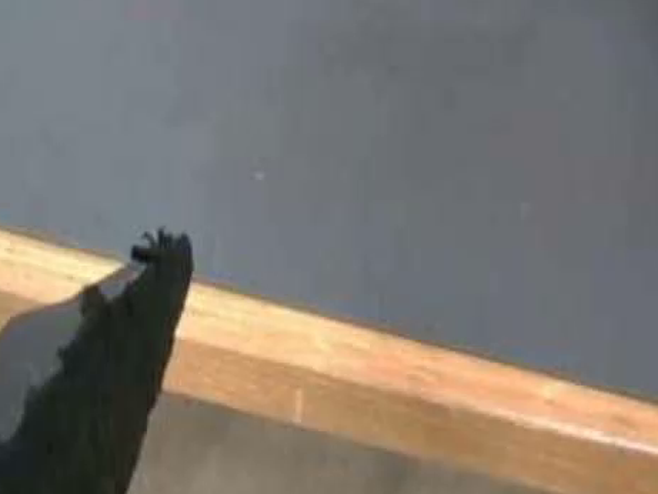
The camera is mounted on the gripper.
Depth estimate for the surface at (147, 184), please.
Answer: The camera is 27.2 cm from the surface at (147, 184).
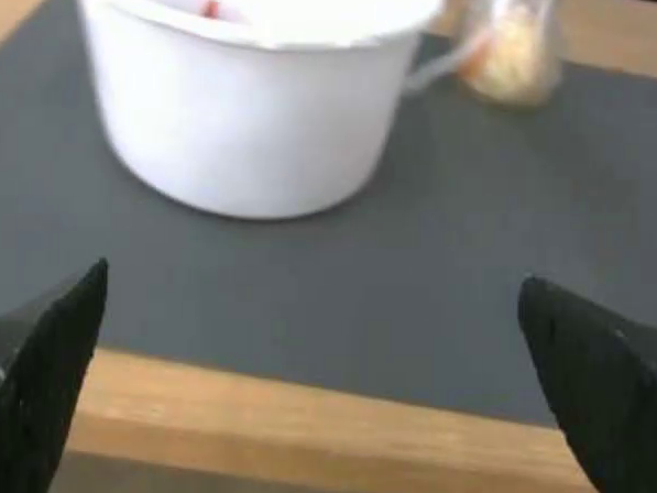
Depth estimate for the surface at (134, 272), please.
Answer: The camera is 25.9 cm from the surface at (134, 272).
